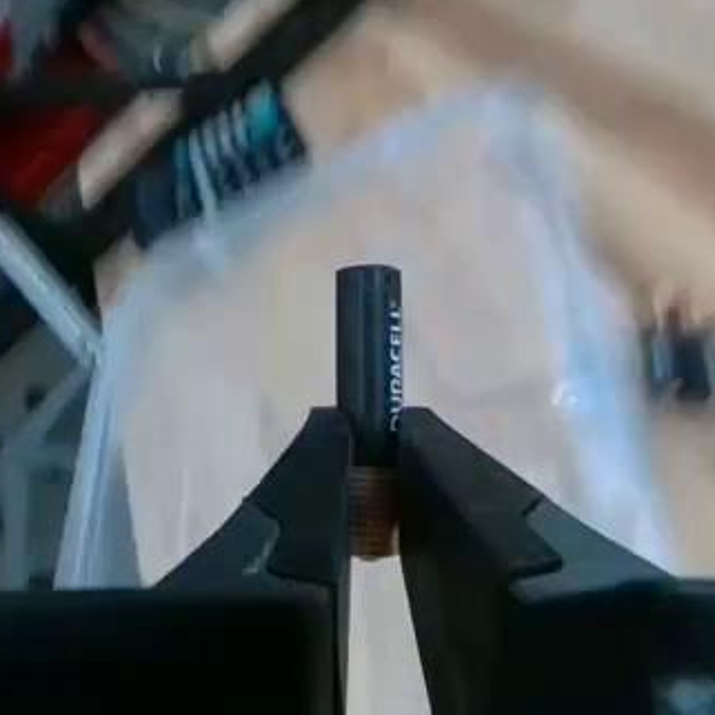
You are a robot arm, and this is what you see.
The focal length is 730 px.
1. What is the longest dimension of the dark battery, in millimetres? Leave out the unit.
28
